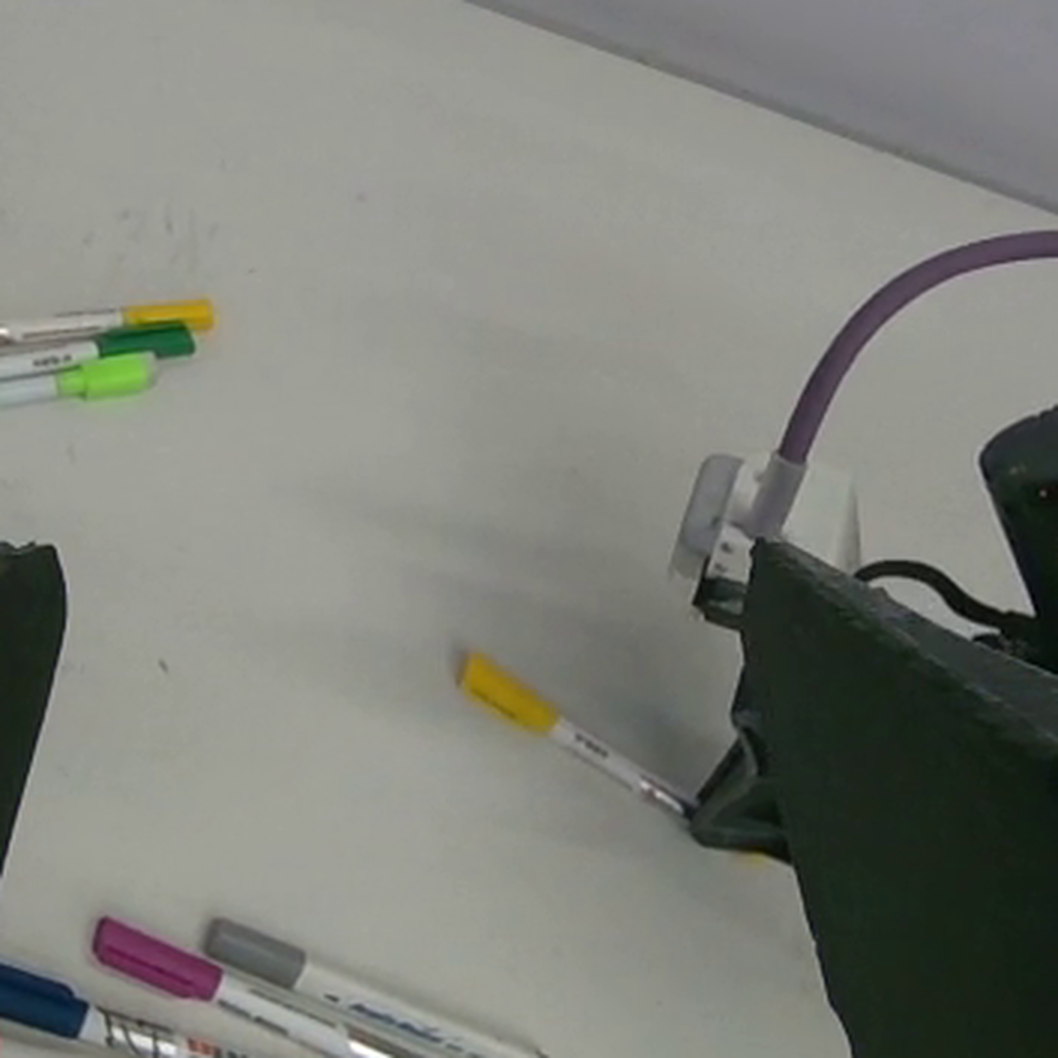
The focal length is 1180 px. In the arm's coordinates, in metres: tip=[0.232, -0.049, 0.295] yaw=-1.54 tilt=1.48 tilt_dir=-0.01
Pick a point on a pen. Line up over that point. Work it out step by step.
Pen: pixel (250, 951)
Where the gripper would land: (68, 942)
Error right in the image: about 0.056 m
Error up in the image: about 0.000 m
Image right, in the arm's axes = (cos(yaw), sin(yaw)) = (cos(-1.54), sin(-1.54)) = (0.031, -1.000)
Image up, in the arm's axes = (-sin(yaw), cos(yaw)) = (1.000, 0.031)
Move = error right * image right + error up * image up = 0.056 * (0.031, -1.000) + 0.000 * (1.000, 0.031) = (0.002, -0.056) m
Target = tip + move = (0.232, -0.049) + (0.002, -0.056) = (0.234, -0.105) m
Distance to move = sqrt(0.002^2 + (-0.056)^2) = 0.056 m
Lined up before moving (within 0.02 m)? 0.056 >= 0.02, so no
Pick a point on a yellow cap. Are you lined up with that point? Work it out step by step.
Yellow cap: pixel (484, 675)
Where the gripper would land: (68, 942)
Error right in the image: about 0.142 m
Error up in the image: about 0.107 m
Image right, in the arm's axes = (cos(yaw), sin(yaw)) = (cos(-1.54), sin(-1.54)) = (0.031, -1.000)
Image up, in the arm's axes = (-sin(yaw), cos(yaw)) = (1.000, 0.031)
Move = error right * image right + error up * image up = 0.142 * (0.031, -1.000) + 0.107 * (1.000, 0.031) = (0.111, -0.139) m
Target = tip + move = (0.232, -0.049) + (0.111, -0.139) = (0.343, -0.188) m
Distance to move = sqrt(0.111^2 + (-0.139)^2) = 0.178 m
Lined up (within 0.02 m)? 0.178 >= 0.02, so no
